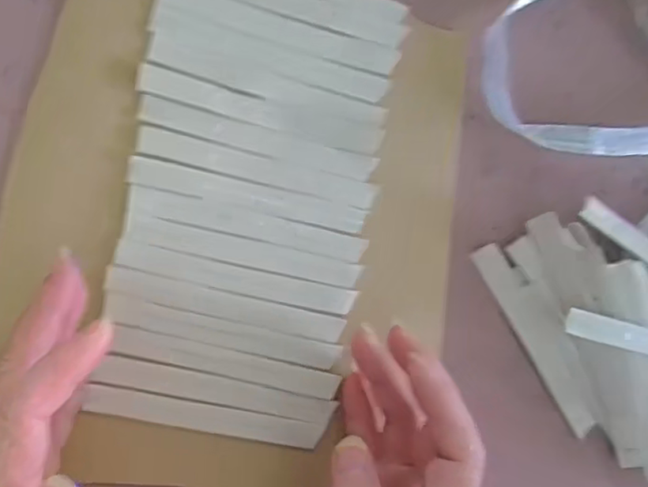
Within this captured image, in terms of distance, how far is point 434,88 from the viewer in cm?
32.2

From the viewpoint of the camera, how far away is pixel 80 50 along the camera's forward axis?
28.1 cm

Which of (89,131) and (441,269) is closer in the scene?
(89,131)

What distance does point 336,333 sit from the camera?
306 millimetres

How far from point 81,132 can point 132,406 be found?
13.0 centimetres

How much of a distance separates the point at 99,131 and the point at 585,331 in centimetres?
25.4

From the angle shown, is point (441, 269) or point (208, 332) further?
point (441, 269)

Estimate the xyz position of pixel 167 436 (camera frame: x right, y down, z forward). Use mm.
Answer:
(-75, 92, 281)

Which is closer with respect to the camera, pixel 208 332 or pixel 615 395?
pixel 208 332

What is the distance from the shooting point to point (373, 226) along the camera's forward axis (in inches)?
12.48

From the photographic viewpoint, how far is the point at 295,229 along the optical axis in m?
0.305

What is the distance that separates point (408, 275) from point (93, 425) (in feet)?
0.559

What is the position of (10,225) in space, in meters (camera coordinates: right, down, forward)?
(-0.143, -0.008, 0.264)

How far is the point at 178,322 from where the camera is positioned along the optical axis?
28.6 cm

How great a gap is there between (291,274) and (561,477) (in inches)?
7.30

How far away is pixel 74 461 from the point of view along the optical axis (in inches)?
10.14

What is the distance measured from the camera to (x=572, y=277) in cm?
33.3

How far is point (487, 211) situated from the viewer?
0.336 m

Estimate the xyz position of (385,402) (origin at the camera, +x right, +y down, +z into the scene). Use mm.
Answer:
(27, 74, 289)

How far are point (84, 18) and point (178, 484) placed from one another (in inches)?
8.75

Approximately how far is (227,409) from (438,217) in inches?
5.67
